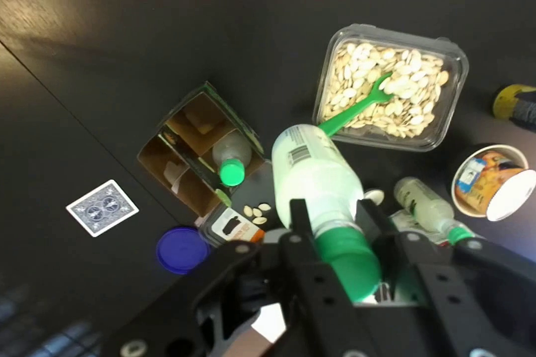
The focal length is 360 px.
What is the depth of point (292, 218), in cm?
14.7
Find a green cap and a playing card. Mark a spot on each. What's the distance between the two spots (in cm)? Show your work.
Green cap: at (347, 253), depth: about 13.2 cm
Playing card: at (104, 207), depth: about 56.3 cm
Offset in the image plane: about 28.4 cm
Depth offset = 56.3 - 13.2 = 43.1 cm
Distance = sqrt(offset in the image plane^2 + depth offset^2) = sqrt(28.4^2 + 43.1^2) = 51.6 cm
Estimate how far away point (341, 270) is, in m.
0.13
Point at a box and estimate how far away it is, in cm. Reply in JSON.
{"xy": [166, 157], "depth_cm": 45.4}
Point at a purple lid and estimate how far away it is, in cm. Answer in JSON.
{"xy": [181, 247], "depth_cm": 59.6}
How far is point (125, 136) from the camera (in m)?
0.52
